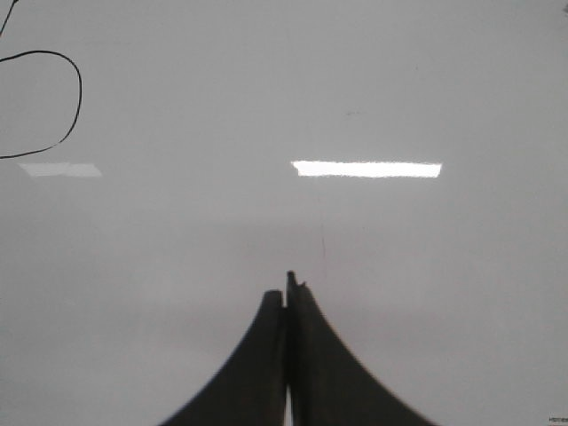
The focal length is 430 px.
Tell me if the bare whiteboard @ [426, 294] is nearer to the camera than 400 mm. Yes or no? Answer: yes
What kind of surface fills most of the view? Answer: A smooth, pale grey, glossy surface
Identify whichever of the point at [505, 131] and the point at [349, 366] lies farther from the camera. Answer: point at [505, 131]
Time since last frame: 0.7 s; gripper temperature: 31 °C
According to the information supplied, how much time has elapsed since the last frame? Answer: The time elapsed since the last frame is 0.7 s.
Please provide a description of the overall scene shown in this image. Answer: The image shows a mostly empty, pale grey surface with a bright, elongated reflection of light near the upper centre and a fainter one to the left. A dark, blurred, pointed shape rises from the bottom edge near the middle. A thin black cable-like loop enters from the upper left edge.
